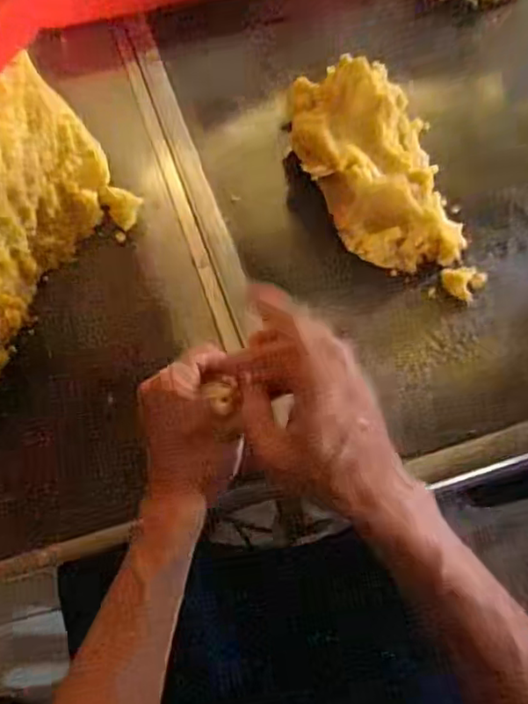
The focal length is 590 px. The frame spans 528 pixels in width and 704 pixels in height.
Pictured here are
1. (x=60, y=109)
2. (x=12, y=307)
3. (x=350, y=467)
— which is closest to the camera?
(x=350, y=467)

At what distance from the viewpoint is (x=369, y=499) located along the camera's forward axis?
351 mm

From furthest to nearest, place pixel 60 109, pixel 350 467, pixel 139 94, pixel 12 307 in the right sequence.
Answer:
1. pixel 139 94
2. pixel 60 109
3. pixel 12 307
4. pixel 350 467

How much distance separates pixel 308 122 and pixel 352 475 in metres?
0.314

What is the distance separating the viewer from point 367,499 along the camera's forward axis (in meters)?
0.351

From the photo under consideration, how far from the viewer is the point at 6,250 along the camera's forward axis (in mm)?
457

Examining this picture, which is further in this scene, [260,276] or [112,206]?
[260,276]

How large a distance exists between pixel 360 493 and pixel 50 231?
0.343 metres

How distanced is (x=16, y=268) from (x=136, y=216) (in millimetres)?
117

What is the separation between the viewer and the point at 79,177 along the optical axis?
0.511m

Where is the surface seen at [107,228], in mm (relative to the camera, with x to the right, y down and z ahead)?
(-141, -110, 533)

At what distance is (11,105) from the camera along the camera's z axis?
1.406ft

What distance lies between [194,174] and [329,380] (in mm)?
288

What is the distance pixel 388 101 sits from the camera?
1.644ft

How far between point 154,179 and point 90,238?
0.084 metres

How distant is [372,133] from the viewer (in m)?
0.499

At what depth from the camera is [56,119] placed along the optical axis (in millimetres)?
497

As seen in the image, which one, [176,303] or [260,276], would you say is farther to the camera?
[260,276]

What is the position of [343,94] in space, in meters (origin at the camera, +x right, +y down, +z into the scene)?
(0.063, -0.207, 0.497)

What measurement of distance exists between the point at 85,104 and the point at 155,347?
12.56 inches

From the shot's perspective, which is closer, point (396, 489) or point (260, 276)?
point (396, 489)

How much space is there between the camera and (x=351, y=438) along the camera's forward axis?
1.145 feet

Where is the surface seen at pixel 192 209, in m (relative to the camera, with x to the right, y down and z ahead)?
(-0.064, -0.127, 0.538)
